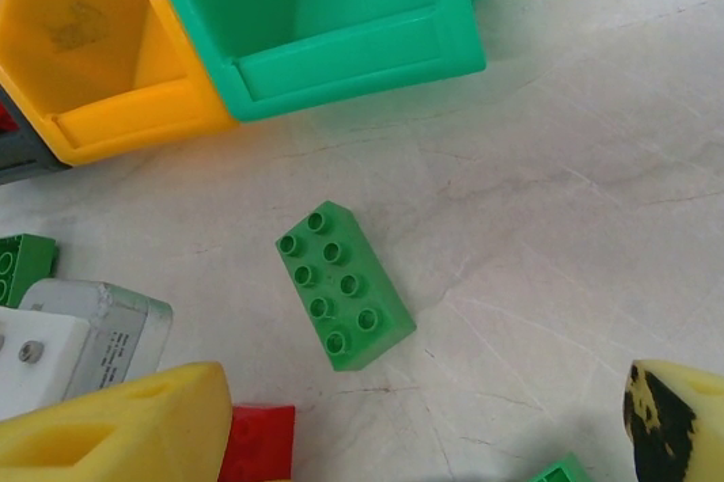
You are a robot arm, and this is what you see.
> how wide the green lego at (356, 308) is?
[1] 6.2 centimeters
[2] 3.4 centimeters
[2]
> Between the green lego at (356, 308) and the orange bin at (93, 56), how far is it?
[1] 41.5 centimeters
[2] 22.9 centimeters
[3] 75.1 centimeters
[2]
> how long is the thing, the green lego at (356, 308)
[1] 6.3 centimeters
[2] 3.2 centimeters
[1]
